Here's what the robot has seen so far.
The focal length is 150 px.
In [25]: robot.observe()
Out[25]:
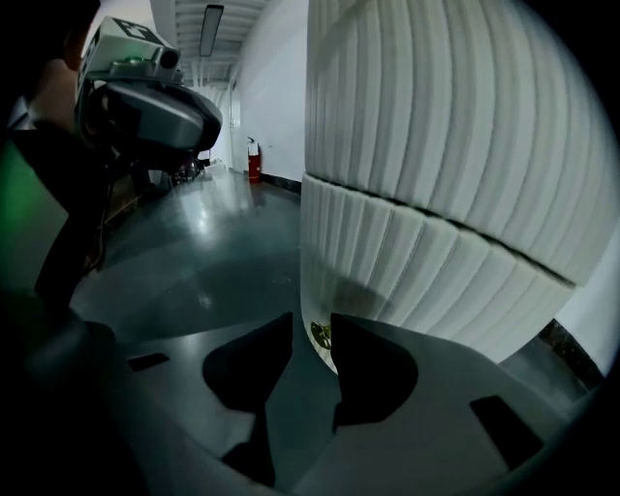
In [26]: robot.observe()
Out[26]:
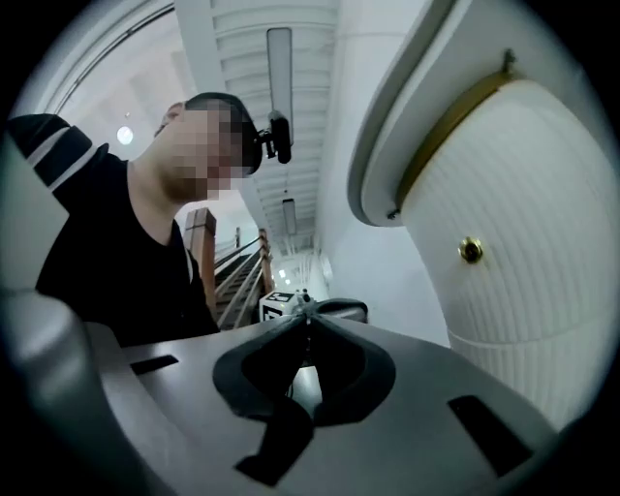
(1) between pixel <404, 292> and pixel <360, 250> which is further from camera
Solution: pixel <360, 250>
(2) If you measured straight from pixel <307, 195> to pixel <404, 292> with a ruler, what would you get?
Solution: 97.0 inches
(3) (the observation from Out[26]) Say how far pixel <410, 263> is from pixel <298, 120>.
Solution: 77.7 inches
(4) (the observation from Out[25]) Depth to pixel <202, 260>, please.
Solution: 16.8 inches
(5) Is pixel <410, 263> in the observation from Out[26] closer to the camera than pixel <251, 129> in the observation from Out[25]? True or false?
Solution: true
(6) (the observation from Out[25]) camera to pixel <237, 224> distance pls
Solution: 25.9 inches
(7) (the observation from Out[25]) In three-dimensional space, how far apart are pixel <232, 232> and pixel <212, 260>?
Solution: 7.4 inches
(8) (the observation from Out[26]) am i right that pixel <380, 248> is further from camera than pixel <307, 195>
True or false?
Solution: false
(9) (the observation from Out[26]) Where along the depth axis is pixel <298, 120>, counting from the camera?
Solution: 58.6 inches
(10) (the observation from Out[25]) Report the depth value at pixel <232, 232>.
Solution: 23.2 inches
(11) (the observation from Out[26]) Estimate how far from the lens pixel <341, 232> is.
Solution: 77.6 inches
